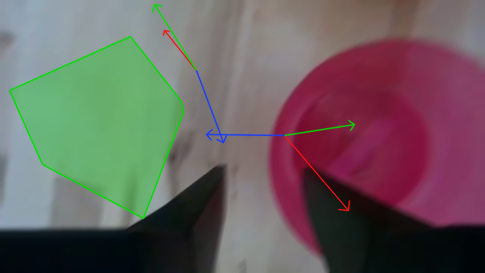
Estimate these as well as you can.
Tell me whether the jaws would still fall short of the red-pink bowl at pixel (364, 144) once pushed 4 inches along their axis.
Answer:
no
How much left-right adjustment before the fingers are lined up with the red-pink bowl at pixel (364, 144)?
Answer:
2.6 inches right, more or less.
